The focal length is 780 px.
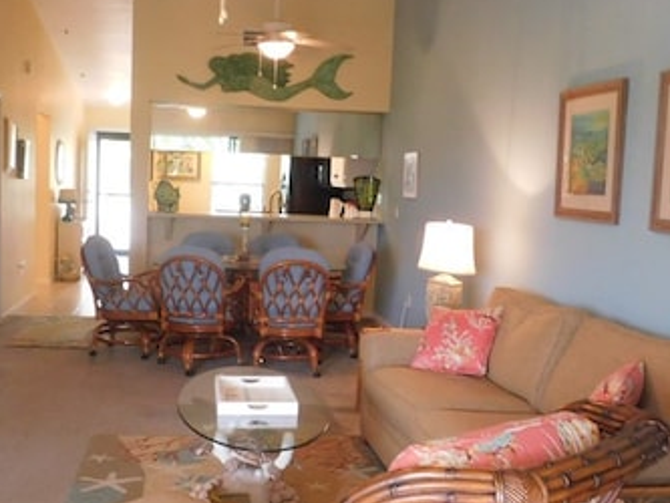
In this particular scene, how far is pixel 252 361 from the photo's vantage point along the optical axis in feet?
19.1

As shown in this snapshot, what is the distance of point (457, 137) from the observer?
5.49m

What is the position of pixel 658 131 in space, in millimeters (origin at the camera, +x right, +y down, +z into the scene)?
(1371, -505, 3369)

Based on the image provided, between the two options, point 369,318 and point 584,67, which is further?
point 369,318

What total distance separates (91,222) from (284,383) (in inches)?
372

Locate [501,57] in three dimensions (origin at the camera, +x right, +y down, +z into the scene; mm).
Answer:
(1017, -1181, 4845)

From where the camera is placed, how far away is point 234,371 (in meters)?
3.98

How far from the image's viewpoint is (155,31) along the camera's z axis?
267 inches

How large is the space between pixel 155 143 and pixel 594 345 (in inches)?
212

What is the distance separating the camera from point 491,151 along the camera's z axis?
4.96 meters

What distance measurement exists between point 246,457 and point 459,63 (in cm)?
343

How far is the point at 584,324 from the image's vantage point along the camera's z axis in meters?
3.53

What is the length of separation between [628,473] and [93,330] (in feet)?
18.8

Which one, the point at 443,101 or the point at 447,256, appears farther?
the point at 443,101

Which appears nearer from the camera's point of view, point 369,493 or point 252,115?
point 369,493

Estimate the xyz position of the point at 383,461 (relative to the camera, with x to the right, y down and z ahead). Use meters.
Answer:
(0.23, 1.03, 3.80)

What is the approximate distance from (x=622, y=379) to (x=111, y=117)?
35.5 ft

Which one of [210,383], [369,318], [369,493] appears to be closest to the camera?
[369,493]

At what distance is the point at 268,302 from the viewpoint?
212 inches

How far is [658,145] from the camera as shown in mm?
3367

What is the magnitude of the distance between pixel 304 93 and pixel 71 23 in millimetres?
3078

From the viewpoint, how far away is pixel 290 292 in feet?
17.6

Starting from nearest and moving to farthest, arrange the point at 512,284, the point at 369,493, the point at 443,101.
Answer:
1. the point at 369,493
2. the point at 512,284
3. the point at 443,101
